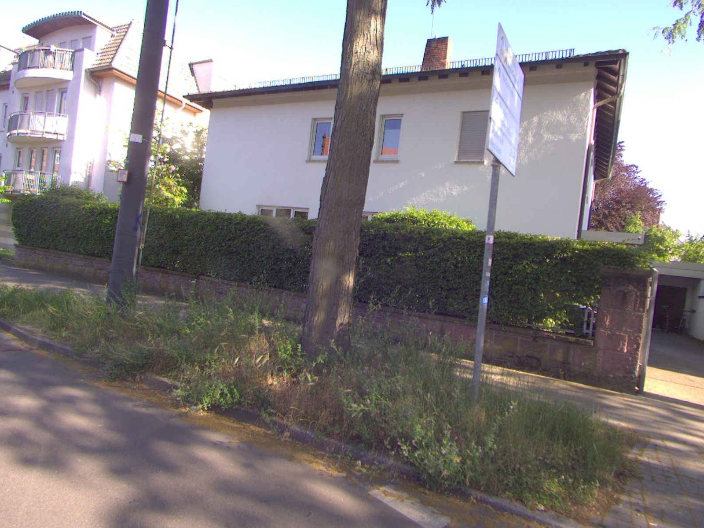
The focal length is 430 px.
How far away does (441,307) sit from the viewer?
25.0ft

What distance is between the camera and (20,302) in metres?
7.65

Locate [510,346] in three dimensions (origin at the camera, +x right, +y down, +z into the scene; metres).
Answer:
(2.61, 1.31, 6.97)

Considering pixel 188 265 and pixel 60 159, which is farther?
pixel 60 159

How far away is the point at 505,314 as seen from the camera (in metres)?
7.04

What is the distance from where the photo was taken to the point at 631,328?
6137 mm

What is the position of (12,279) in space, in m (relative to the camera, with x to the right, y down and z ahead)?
(-8.94, 0.39, 12.00)

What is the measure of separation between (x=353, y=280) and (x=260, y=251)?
5275 mm

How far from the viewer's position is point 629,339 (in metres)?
6.13

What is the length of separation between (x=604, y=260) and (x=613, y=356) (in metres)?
1.39

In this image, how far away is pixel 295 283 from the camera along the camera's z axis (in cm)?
966

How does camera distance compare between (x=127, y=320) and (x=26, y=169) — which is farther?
(x=26, y=169)

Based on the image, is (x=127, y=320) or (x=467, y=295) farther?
(x=467, y=295)

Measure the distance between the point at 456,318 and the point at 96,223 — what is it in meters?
10.5

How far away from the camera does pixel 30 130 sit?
71.8 ft

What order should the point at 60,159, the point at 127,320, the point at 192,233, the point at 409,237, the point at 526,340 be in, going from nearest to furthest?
the point at 127,320 < the point at 526,340 < the point at 409,237 < the point at 192,233 < the point at 60,159

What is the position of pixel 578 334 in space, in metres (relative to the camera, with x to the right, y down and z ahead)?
(3.58, 1.07, 6.63)

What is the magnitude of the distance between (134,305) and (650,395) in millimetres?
7938

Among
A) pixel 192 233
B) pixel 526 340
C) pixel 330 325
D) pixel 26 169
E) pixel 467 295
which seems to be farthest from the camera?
pixel 26 169

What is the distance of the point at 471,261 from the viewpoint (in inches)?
287

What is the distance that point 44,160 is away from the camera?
23038mm

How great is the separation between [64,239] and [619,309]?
575 inches

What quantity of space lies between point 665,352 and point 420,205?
26.0ft
